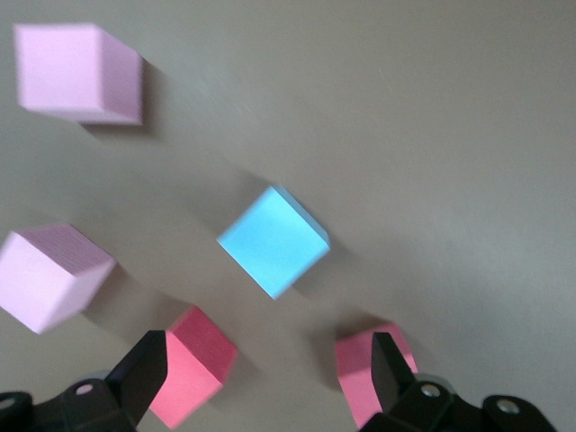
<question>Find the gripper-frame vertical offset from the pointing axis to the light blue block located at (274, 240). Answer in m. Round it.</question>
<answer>Up: 0.04 m</answer>
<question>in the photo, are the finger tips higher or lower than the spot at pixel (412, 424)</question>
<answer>Higher</answer>
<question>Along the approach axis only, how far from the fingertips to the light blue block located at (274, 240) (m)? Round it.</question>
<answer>Approximately 0.10 m</answer>
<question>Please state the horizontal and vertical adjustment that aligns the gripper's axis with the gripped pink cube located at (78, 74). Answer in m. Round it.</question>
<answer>Left: 0.15 m and up: 0.16 m</answer>
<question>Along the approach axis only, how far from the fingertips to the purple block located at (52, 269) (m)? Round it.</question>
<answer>Approximately 0.11 m</answer>
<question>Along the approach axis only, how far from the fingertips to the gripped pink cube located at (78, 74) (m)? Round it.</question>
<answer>Approximately 0.11 m</answer>
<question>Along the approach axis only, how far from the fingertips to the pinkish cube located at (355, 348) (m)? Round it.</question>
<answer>Approximately 0.13 m</answer>
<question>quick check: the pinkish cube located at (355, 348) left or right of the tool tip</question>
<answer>Right</answer>
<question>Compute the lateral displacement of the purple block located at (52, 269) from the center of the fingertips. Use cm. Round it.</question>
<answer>Left: 18 cm</answer>
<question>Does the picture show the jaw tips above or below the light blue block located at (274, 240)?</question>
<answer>Below</answer>
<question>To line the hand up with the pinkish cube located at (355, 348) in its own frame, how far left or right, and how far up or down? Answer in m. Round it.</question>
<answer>Right: 0.07 m and down: 0.06 m</answer>
